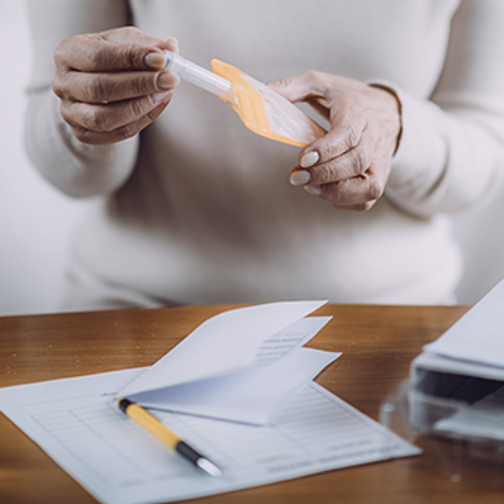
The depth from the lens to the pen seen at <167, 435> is 82 centimeters.
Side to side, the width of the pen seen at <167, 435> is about 1 centimeter.
